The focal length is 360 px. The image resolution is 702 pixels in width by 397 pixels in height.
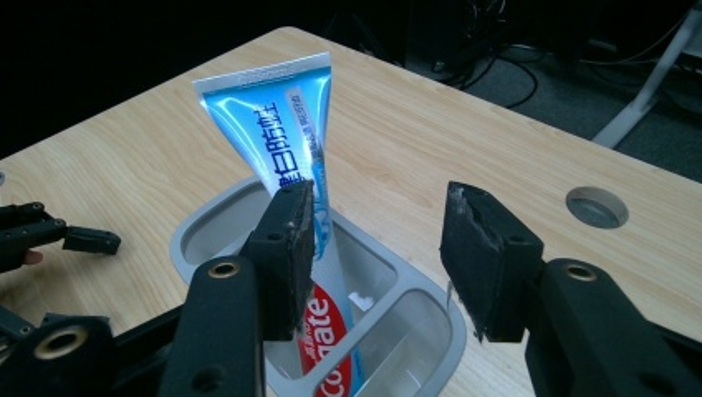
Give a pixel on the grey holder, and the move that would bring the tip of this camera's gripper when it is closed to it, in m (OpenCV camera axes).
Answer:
(207, 237), offset (-0.089, 0.013, 0.090)

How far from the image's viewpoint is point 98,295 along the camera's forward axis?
29.8 centimetres

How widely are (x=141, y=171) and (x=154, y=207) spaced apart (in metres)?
0.065

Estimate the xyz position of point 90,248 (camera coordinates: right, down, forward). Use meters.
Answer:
(-0.225, 0.043, 0.310)

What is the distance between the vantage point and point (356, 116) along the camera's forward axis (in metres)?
0.434

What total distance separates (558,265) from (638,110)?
5.572 ft

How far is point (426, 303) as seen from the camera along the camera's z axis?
165 millimetres

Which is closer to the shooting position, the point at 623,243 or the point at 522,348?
the point at 522,348

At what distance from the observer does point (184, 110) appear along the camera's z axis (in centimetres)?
47.0

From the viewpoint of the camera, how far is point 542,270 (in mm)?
73

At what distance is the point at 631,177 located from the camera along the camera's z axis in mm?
339

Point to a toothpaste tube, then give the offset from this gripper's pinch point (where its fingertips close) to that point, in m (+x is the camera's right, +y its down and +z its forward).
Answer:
[285,156], offset (-0.036, -0.027, 0.040)

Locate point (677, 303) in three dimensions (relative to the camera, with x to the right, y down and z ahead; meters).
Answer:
(0.237, 0.075, 0.258)

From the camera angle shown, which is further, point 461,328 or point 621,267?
point 621,267

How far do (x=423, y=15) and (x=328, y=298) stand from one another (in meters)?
1.582

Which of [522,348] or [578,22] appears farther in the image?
[578,22]

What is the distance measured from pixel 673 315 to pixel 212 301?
32.3 centimetres

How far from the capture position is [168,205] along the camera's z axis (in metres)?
0.359

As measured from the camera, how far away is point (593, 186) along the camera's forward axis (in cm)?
33.5
